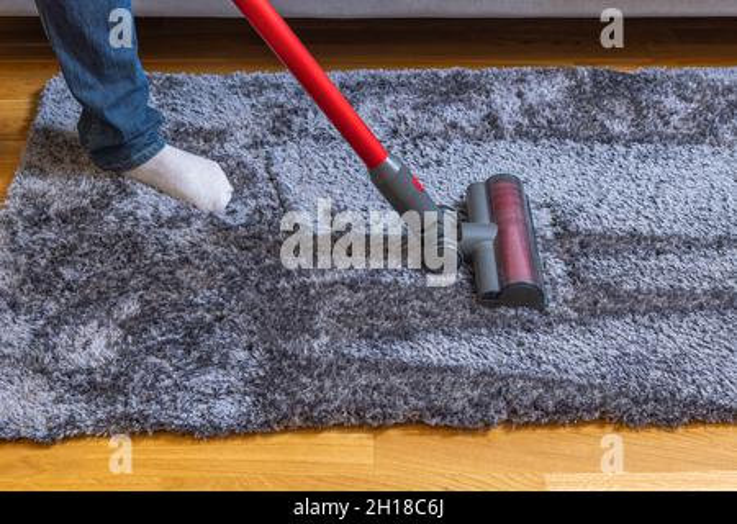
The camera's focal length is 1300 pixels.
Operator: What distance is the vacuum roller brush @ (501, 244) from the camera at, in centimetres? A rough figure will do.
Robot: about 219cm
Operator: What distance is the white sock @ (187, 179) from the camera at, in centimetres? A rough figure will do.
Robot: about 236cm
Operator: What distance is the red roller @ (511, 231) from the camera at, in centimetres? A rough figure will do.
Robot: about 220cm
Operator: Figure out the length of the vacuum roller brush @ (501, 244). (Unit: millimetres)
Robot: about 221mm
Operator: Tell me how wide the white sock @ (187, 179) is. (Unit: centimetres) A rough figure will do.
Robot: about 8cm
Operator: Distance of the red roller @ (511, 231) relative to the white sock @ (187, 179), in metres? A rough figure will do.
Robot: about 0.60m
